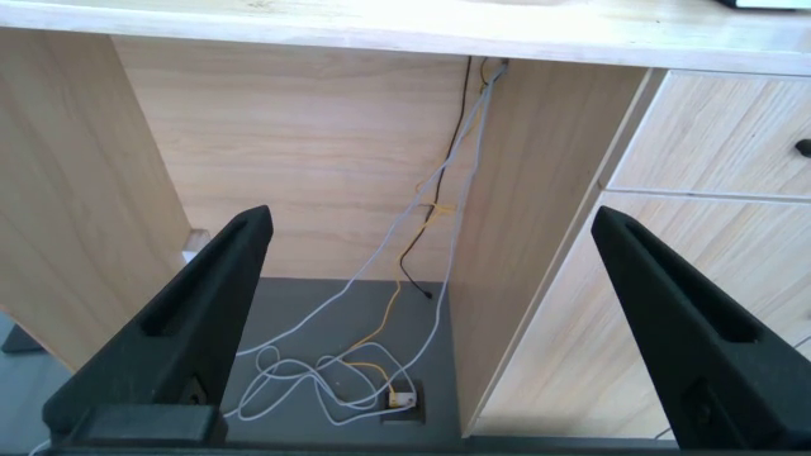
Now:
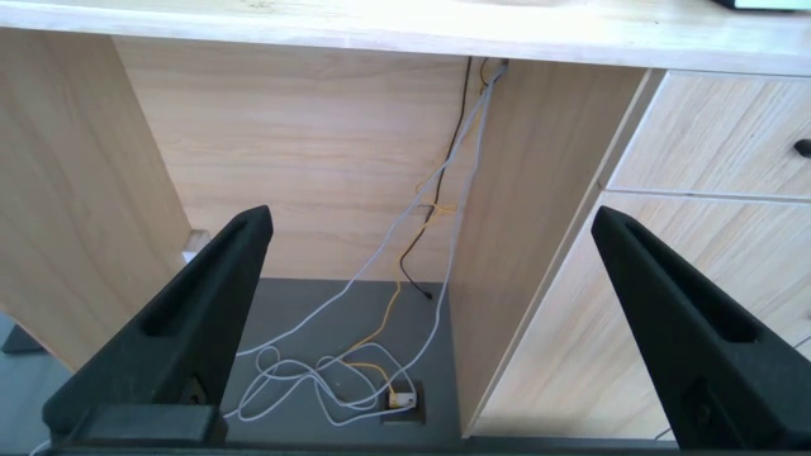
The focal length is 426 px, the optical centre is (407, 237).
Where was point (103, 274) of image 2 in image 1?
[102, 274]
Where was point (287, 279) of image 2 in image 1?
[286, 278]
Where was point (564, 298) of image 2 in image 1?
[564, 298]
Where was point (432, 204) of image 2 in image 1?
[432, 204]
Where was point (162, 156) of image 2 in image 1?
[162, 155]
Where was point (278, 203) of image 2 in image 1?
[278, 203]
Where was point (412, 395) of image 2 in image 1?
[412, 395]
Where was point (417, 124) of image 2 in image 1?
[417, 124]
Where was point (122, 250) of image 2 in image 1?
[121, 249]
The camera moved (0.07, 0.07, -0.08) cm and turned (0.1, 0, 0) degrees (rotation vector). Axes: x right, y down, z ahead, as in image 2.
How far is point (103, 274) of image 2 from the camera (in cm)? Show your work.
In image 1: (102, 274)
Lens distortion: small
Corrected for the turn = (102, 274) rotated by (-0.1, 0, 0) degrees = (102, 275)
Parallax in x = 102 - 103 = -1 px, too small to triangulate
Depth by eye ~ 80.9 cm
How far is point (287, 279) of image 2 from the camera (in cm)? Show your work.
In image 1: (286, 278)
Lens distortion: small
Corrected for the turn = (286, 278) rotated by (-0.1, 0, 0) degrees = (286, 279)
Parallax in x = 286 - 287 = -1 px, too small to triangulate
Depth by eye ~ 131.8 cm
